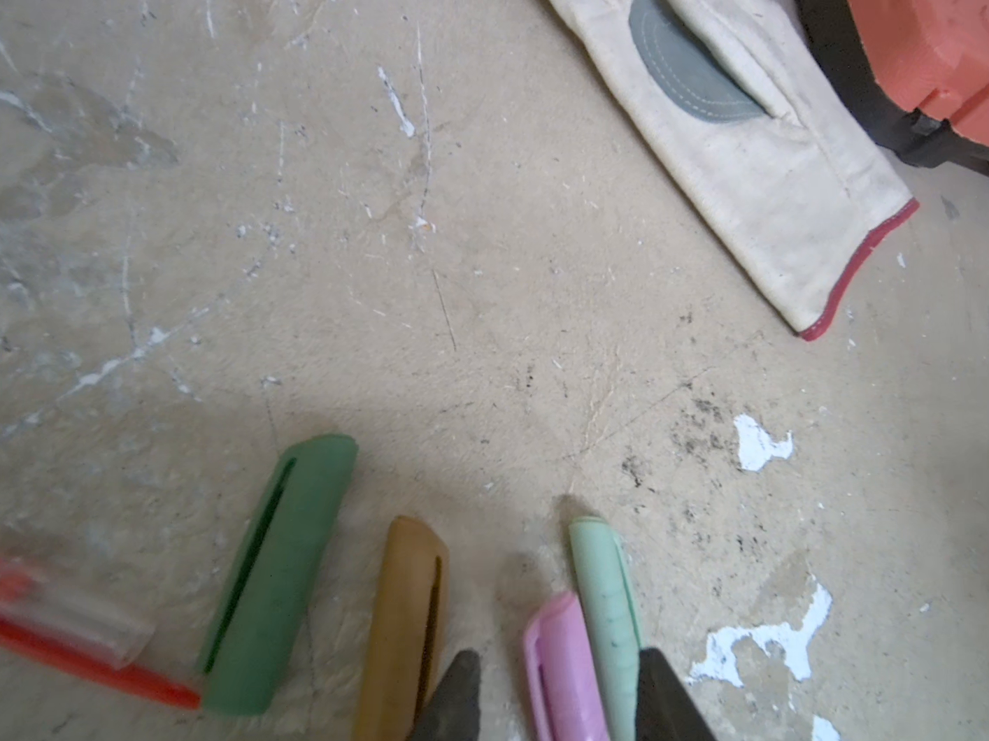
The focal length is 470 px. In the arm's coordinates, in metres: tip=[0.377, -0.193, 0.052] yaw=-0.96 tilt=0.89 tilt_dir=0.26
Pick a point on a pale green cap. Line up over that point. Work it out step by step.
Pale green cap: at (605, 614)
Spot straight below the gripper: (505, 658)
Offset right in the image ≈ 0.025 m
Offset up in the image ≈ 0.010 m
Image right, in the arm's axes = (cos(yaw), sin(yaw)) = (cos(-0.96), sin(-0.96)) = (0.574, -0.819)
Image up, in the arm's axes = (-sin(yaw), cos(yaw)) = (0.819, 0.574)
Move = offset right × image right + offset up × image up = 0.025 × (0.574, -0.819) + 0.010 × (0.819, 0.574) = (0.023, -0.015) m
Goal = tip + move = (0.377, -0.193) + (0.023, -0.015) = (0.400, -0.208) m
Distance to move = √(0.023² + (-0.015)²) = 0.027 m
Lined up already (within 0.02 m)? 0.027 ≥ 0.02, so no
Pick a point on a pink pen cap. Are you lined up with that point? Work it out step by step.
Pink pen cap: at (570, 716)
Spot straight below the gripper: (505, 658)
Offset right in the image ≈ 0.015 m
Offset up in the image ≈ -0.013 m
Image right, in the arm's axes = (cos(yaw), sin(yaw)) = (cos(-0.96), sin(-0.96)) = (0.574, -0.819)
Image up, in the arm's axes = (-sin(yaw), cos(yaw)) = (0.819, 0.574)
Move = offset right × image right + offset up × image up = 0.015 × (0.574, -0.819) + (-0.013) × (0.819, 0.574) = (-0.002, -0.020) m
Goal = tip + move = (0.377, -0.193) + (-0.002, -0.020) = (0.375, -0.213) m
Distance to move = √((-0.002)² + (-0.020)²) = 0.02010 m
Lined up (within 0.02 m)? 0.02010 ≥ 0.02, so no
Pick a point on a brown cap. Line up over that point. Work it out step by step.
Brown cap: at (399, 653)
Spot straight below the gripper: (505, 658)
Offset right in the image ≈ -0.029 m
Offset up in the image ≈ 0.003 m
Image right, in the arm's axes = (cos(yaw), sin(yaw)) = (cos(-0.96), sin(-0.96)) = (0.574, -0.819)
Image up, in the arm's axes = (-sin(yaw), cos(yaw)) = (0.819, 0.574)
Move = offset right × image right + offset up × image up = -0.029 × (0.574, -0.819) + 0.003 × (0.819, 0.574) = (-0.014, 0.025) m
Goal = tip + move = (0.377, -0.193) + (-0.014, 0.025) = (0.363, -0.168) m
Distance to move = √((-0.014)² + 0.025²) = 0.029 m
Lined up already (within 0.02 m)? 0.029 ≥ 0.02, so no
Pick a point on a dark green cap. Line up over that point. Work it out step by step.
Dark green cap: at (276, 572)
Spot straight below the gripper: (505, 658)
Offset right in the image ≈ -0.056 m
Offset up in the image ≈ 0.020 m
Image right, in the arm's axes = (cos(yaw), sin(yaw)) = (cos(-0.96), sin(-0.96)) = (0.574, -0.819)
Image up, in the arm's axes = (-sin(yaw), cos(yaw)) = (0.819, 0.574)
Move = offset right × image right + offset up × image up = -0.056 × (0.574, -0.819) + 0.020 × (0.819, 0.574) = (-0.016, 0.057) m
Goal = tip + move = (0.377, -0.193) + (-0.016, 0.057) = (0.361, -0.136) m
Distance to move = √((-0.016)² + 0.057²) = 0.059 m
Lined up already (within 0.02 m)? 0.059 ≥ 0.02, so no
